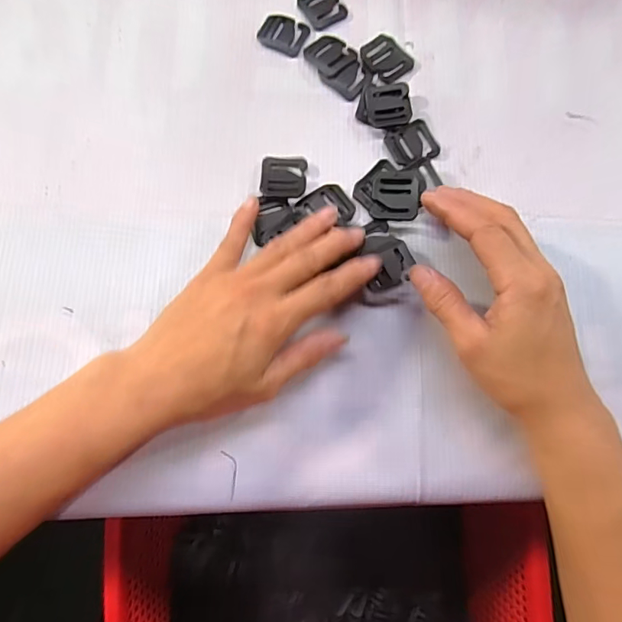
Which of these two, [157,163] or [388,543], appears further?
[388,543]

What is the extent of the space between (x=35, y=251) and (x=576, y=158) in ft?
1.24

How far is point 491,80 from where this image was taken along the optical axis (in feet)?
1.13

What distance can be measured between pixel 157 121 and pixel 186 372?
0.652 feet

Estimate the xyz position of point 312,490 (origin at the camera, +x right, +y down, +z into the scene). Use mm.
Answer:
(1, 105, 268)

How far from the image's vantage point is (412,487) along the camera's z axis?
27.0 cm

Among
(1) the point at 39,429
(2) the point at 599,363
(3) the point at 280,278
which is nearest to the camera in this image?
(1) the point at 39,429

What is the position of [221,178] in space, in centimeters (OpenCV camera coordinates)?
(-6.3, -9.2, 31.6)

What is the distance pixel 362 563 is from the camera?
1.289ft

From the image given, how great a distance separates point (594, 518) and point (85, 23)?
1.521 feet

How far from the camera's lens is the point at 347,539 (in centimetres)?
39.5

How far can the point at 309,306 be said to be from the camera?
0.26 metres

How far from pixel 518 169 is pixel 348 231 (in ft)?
0.46

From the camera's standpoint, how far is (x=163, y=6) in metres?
0.35

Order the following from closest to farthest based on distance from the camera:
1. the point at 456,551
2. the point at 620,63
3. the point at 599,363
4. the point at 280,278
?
the point at 280,278 → the point at 599,363 → the point at 620,63 → the point at 456,551

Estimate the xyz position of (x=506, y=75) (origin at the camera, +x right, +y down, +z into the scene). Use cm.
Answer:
(14.6, -17.7, 34.5)

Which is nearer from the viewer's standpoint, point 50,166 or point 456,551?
point 50,166

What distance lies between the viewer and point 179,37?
0.34 metres

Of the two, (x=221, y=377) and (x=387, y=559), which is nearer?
(x=221, y=377)

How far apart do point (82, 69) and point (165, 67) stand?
6.1cm

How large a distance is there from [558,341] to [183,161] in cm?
26.1

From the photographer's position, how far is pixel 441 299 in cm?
26.2

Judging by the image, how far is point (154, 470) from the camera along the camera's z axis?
0.27 metres
